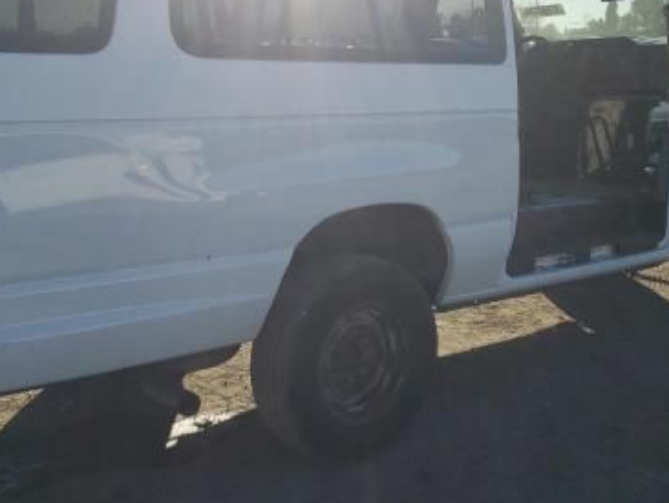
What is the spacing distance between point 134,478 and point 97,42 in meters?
1.82

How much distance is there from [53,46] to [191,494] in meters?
1.82

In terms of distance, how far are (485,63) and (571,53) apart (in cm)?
225

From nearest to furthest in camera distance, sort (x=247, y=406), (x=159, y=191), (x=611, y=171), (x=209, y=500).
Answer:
1. (x=159, y=191)
2. (x=209, y=500)
3. (x=247, y=406)
4. (x=611, y=171)

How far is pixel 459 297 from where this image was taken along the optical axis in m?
4.00

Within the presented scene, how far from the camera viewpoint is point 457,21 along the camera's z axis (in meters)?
3.85

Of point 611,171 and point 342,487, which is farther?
point 611,171

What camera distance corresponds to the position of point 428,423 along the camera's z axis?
424 centimetres

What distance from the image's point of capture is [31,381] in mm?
2806

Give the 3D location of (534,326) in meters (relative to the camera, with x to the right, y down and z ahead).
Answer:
(1.29, 0.48, 5.80)

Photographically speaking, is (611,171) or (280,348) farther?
(611,171)

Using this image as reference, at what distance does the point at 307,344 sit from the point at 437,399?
1324 millimetres

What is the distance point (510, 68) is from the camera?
3.96m

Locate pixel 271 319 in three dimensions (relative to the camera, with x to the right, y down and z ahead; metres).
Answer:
(-0.24, 0.26, 3.42)

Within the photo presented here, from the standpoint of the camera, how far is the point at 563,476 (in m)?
3.70

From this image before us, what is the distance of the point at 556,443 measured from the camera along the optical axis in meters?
4.03

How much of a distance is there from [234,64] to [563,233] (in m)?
2.56

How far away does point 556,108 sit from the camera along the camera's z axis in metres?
5.95

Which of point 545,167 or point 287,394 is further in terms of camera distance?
point 545,167

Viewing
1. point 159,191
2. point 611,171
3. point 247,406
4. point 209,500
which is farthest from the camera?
point 611,171

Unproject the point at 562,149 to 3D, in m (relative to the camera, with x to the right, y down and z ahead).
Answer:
(1.53, -0.69, 6.02)

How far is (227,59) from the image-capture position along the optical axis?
305 centimetres

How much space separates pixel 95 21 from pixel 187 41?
32 centimetres
